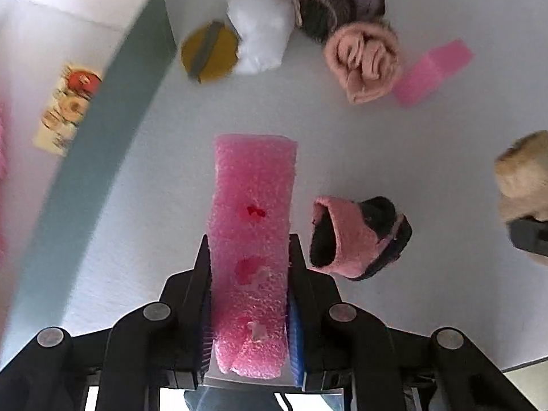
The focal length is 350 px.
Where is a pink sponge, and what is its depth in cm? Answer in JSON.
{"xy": [255, 167], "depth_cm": 11.2}
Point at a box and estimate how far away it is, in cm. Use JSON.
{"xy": [15, 16], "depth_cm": 31.1}
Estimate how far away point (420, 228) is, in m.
0.290
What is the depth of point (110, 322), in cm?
26.9
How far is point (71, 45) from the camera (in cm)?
30.8
